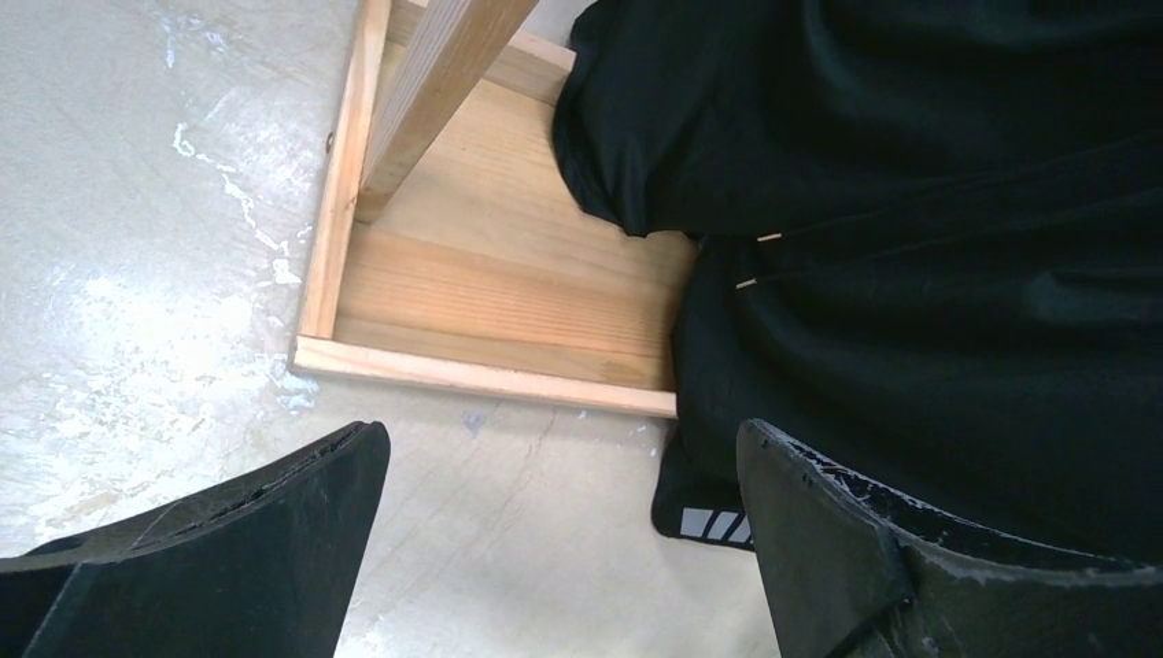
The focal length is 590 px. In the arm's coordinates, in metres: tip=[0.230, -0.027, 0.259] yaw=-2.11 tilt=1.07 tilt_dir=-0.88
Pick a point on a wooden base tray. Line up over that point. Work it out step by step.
Wooden base tray: at (498, 298)
Spot straight below the gripper: (363, 423)
Gap right in the picture ≈ 0.084 m
Gap up in the picture ≈ 0.087 m
Picture right, in the arm's axes = (cos(yaw), sin(yaw)) = (cos(-2.11), sin(-2.11)) = (-0.513, -0.858)
Picture up, in the arm's axes = (-sin(yaw), cos(yaw)) = (0.858, -0.513)
Move = gap right * picture right + gap up * picture up = 0.084 * (-0.513, -0.858) + 0.087 * (0.858, -0.513) = (0.032, -0.117) m
Goal = tip + move = (0.230, -0.027) + (0.032, -0.117) = (0.262, -0.144) m
Length of the move = sqrt(0.032^2 + (-0.117)^2) = 0.121 m
Lined up already (within 0.02 m)? 0.121 >= 0.02, so no
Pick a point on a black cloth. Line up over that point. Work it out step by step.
Black cloth: at (926, 136)
Spot straight below the gripper: (363, 423)
Gap right in the picture ≈ 0.197 m
Gap up in the picture ≈ 0.136 m
Picture right, in the arm's axes = (cos(yaw), sin(yaw)) = (cos(-2.11), sin(-2.11)) = (-0.513, -0.858)
Picture up, in the arm's axes = (-sin(yaw), cos(yaw)) = (0.858, -0.513)
Move = gap right * picture right + gap up * picture up = 0.197 * (-0.513, -0.858) + 0.136 * (0.858, -0.513) = (0.016, -0.239) m
Goal = tip + move = (0.230, -0.027) + (0.016, -0.239) = (0.246, -0.266) m
Length of the move = sqrt(0.016^2 + (-0.239)^2) = 0.240 m
Lined up already (within 0.02 m)? 0.240 >= 0.02, so no
